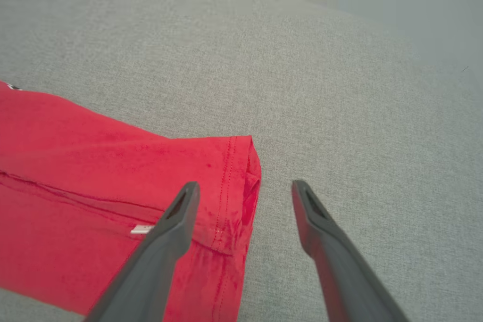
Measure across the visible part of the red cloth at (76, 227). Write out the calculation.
True size ≈ 14.6 cm
Edge pixels: (58, 306), (103, 116)
Size in pixels = sqrt((103 - 58)^2 + (306 - 116)^2) = 195 px
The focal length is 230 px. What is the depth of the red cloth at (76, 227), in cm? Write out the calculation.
Distance = focal length * true size / size in pixels = 230 * 14.6 / 195 = 17.2 cm
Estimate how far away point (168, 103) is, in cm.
22.2
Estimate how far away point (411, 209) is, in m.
0.217
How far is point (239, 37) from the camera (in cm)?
27.7
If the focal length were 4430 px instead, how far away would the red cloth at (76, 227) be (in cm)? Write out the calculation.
Distance = focal length * true size / size in pixels = 4430 * 14.6 / 195 = 331.7 cm
